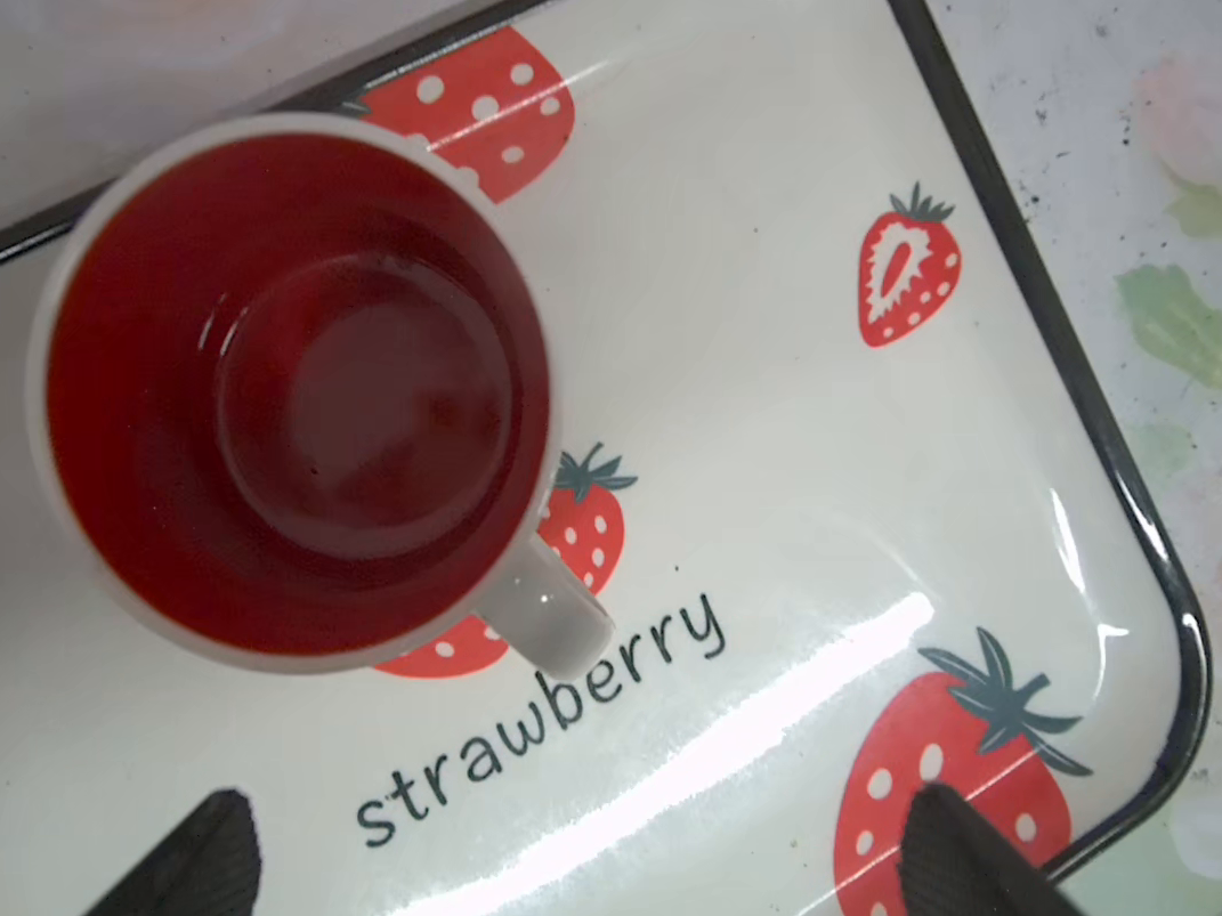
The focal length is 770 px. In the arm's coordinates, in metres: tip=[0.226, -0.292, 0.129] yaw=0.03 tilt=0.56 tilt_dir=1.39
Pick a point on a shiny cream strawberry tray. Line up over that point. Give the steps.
Shiny cream strawberry tray: at (1049, 307)
Spot straight below the gripper: (521, 637)
Offset right in the image ~ 0.150 m
Offset up in the image ~ 0.086 m
Image right, in the arm's axes = (cos(yaw), sin(yaw)) = (cos(0.03), sin(0.03)) = (1.000, 0.030)
Image up, in the arm's axes = (-sin(yaw), cos(yaw)) = (-0.030, 1.000)
Move = offset right * image right + offset up * image up = 0.150 * (1.000, 0.030) + 0.086 * (-0.030, 1.000) = (0.147, 0.090) m
Goal = tip + move = (0.226, -0.292) + (0.147, 0.090) = (0.373, -0.202) m
Distance to move = sqrt(0.147**2 + 0.090**2) = 0.172 m
Already lined up (within 0.02 m)? 0.172 >= 0.02, so no
